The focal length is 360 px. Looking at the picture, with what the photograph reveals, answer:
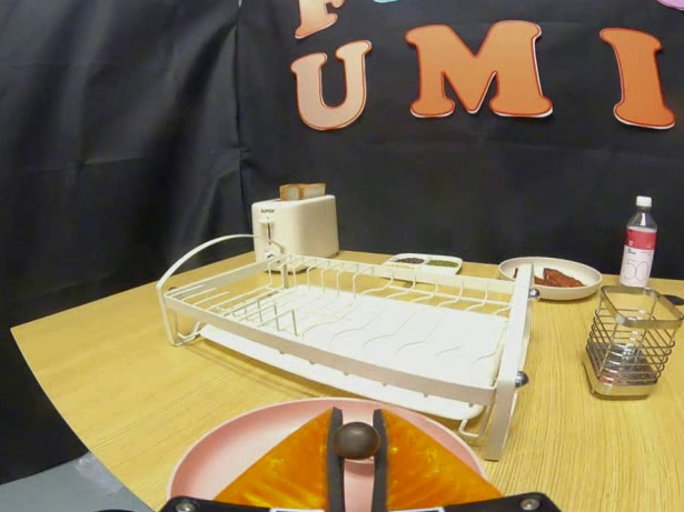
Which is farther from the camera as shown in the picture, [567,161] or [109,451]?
[567,161]

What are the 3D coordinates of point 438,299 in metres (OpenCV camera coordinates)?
(0.146, 0.075, 0.532)

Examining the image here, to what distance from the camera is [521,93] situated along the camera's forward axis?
2.207 ft

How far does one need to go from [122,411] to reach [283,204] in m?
0.51

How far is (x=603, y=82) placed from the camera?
1.806 feet

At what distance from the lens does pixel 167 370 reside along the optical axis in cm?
36.2

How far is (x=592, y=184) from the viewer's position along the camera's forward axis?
0.64 meters

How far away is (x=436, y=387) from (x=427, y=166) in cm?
74.1

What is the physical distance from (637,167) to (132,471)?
96.5 cm

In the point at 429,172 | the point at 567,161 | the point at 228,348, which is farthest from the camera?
the point at 429,172

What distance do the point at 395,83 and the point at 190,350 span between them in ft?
2.74

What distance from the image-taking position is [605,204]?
0.63 metres

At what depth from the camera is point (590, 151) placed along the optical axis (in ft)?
2.04

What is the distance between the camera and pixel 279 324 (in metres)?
0.46

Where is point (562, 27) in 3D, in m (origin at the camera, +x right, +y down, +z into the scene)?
(0.498, -0.616, 0.554)

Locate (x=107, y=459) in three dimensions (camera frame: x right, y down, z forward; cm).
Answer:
(-19.8, 19.1, 20.7)

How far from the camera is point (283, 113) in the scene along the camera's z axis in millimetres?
1058

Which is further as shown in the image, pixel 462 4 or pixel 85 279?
pixel 85 279

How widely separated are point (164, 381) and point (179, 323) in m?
0.14

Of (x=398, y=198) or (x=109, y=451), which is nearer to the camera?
(x=109, y=451)

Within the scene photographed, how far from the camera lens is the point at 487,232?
0.80m

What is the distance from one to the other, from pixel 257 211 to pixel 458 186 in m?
0.47

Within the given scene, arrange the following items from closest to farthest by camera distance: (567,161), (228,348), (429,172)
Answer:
(228,348), (567,161), (429,172)
